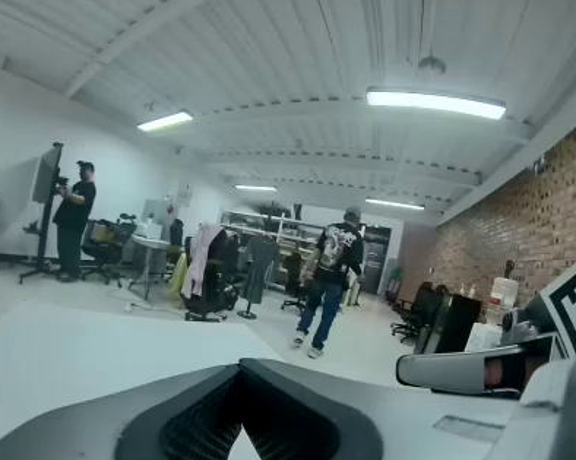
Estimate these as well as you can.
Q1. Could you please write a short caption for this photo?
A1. Two people in caps in a bright workshop-style room with a brick wall on one side.

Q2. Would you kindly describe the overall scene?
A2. This is a wide view of an indoor workspace with a white ribbed ceiling, strip lights and a pale floor. One person stands by a screen on a stand at the left, while another is on foot near the middle, among office chairs and hanging clothes. A brick wall runs along the right, and dark gripper parts fill the bottom edge.

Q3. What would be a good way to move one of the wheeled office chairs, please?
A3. Hold it by the backrest and roll it slowly, keeping the casters clear of any cables on the floor.

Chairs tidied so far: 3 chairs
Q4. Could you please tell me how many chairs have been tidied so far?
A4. 3 chairs

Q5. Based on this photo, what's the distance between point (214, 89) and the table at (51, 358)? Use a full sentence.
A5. The distance of point (214, 89) from the table at (51, 358) is about 2.98 metres.

